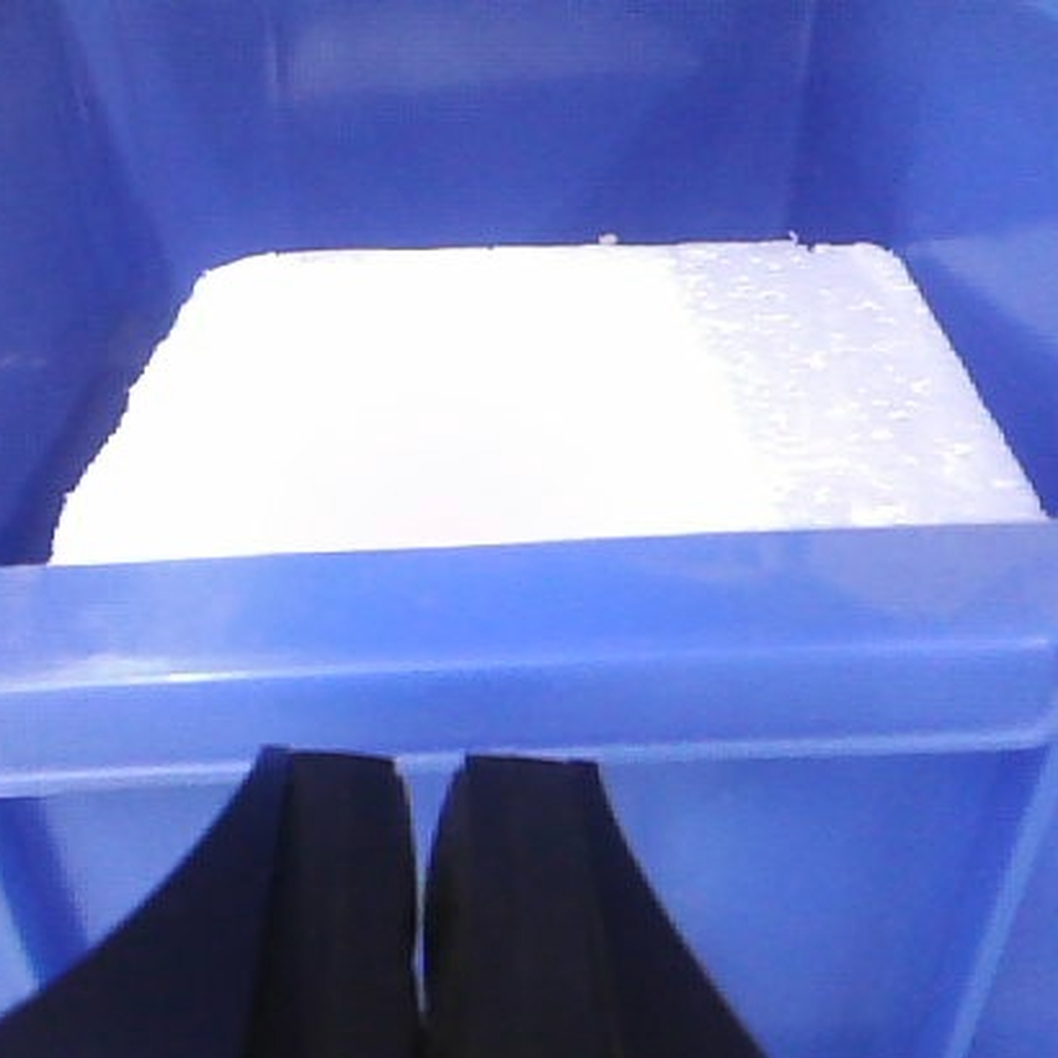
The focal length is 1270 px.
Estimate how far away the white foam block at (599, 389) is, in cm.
36.3
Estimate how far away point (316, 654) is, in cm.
14.6
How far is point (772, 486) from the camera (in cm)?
32.3
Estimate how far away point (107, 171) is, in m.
0.554
